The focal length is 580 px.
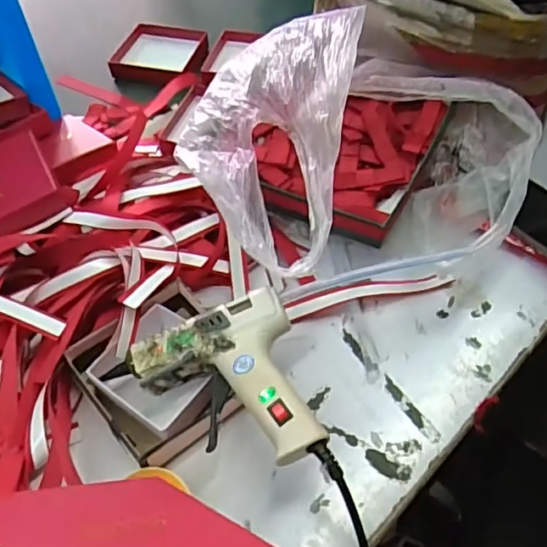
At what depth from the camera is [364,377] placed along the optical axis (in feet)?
1.42

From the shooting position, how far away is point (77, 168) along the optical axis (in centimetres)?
51.4

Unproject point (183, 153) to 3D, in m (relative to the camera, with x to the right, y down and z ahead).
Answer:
(-0.072, -0.096, 0.462)

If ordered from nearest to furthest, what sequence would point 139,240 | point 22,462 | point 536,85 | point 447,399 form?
point 22,462 < point 447,399 < point 139,240 < point 536,85

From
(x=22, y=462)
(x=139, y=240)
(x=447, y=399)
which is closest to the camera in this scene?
(x=22, y=462)

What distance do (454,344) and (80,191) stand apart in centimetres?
33.7

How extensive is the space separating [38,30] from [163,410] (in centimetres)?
56.3

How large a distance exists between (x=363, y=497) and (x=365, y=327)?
0.13 meters

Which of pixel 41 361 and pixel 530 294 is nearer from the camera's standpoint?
pixel 41 361

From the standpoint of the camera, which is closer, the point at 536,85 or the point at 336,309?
the point at 336,309

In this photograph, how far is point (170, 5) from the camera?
813 mm

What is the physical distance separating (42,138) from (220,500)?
365 millimetres

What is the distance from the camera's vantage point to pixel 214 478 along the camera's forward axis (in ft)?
1.27

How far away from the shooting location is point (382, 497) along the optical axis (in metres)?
0.38

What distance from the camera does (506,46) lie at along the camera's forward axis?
0.50m

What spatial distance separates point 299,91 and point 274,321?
0.17 meters

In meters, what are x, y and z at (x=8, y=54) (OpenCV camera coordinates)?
(-0.245, -0.203, 0.538)

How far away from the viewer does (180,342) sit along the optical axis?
0.39m

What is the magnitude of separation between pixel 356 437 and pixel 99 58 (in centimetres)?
55.7

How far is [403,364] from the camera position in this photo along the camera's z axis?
44.0cm

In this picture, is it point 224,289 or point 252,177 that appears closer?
point 252,177

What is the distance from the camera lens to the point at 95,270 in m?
0.44

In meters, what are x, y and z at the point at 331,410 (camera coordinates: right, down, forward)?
(0.042, 0.099, 0.417)
